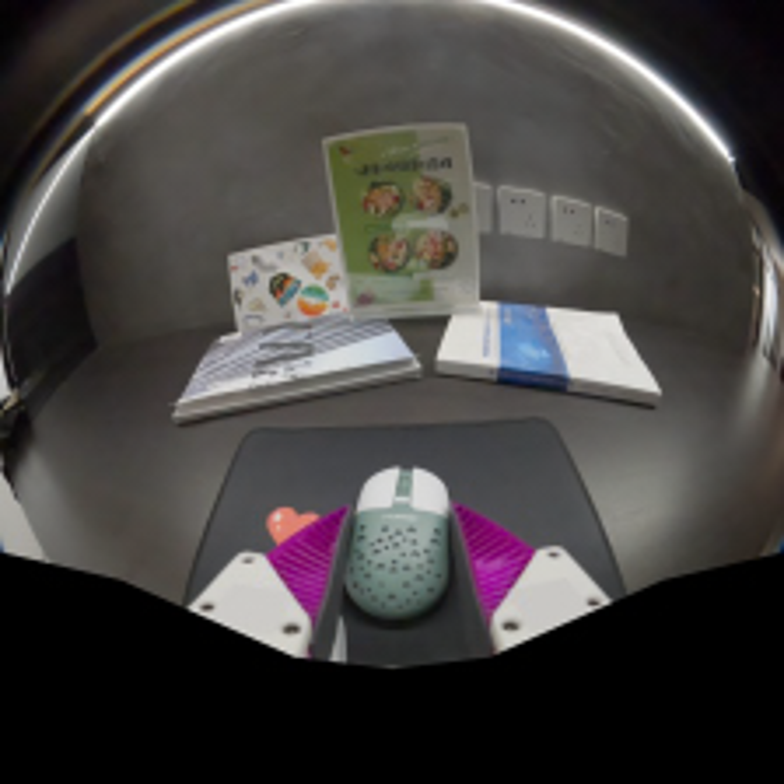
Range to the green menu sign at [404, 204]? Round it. The green menu sign at [404, 204] is at a depth of 0.38 m.
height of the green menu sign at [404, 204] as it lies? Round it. The green menu sign at [404, 204] stands 0.31 m high.
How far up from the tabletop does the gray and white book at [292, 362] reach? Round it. In this pose, the height of the gray and white book at [292, 362] is 0.03 m.
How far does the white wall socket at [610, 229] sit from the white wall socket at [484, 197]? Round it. The white wall socket at [484, 197] and the white wall socket at [610, 229] are 0.27 m apart.
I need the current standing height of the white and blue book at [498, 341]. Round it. As it sits, the white and blue book at [498, 341] is 0.03 m tall.
